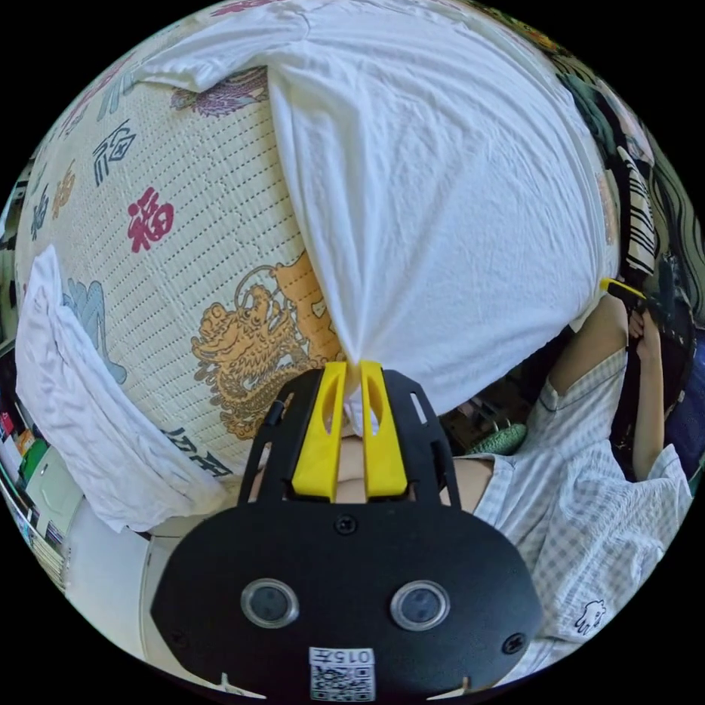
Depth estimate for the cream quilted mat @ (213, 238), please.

13.2 cm

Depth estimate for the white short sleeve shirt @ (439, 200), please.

14.8 cm

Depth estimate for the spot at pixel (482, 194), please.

15.0 cm

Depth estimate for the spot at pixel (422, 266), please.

17.1 cm

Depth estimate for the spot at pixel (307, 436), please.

7.7 cm

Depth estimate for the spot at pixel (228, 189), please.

11.9 cm

